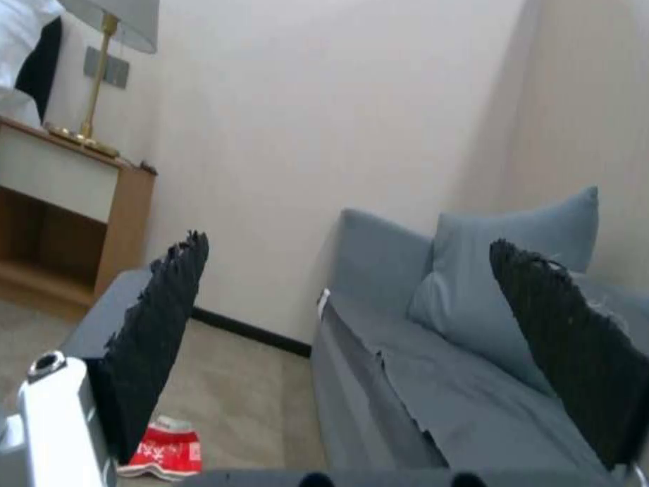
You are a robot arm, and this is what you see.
1 metre — is point (230, 341) closer than that to the camera?
a) Yes b) No
=> b
1.8 metres — is point (130, 260) closer than that to the camera?
a) No b) Yes
=> b
1 metre — is point (326, 120) closer than that to the camera?
a) No b) Yes
=> a
0.75 metres — is point (324, 338) closer than that to the camera?
a) Yes b) No
=> b
